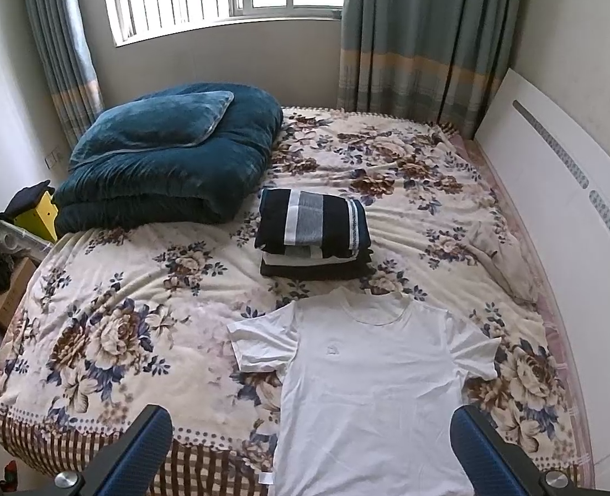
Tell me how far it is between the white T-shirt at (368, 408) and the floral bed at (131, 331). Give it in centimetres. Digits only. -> 64.3
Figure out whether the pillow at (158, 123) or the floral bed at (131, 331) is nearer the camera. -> floral bed
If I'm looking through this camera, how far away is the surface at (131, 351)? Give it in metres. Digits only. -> 0.767
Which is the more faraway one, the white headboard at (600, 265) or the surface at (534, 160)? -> surface at (534, 160)
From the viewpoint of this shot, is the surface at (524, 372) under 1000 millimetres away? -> Yes
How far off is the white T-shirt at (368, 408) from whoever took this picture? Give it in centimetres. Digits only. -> 67.4
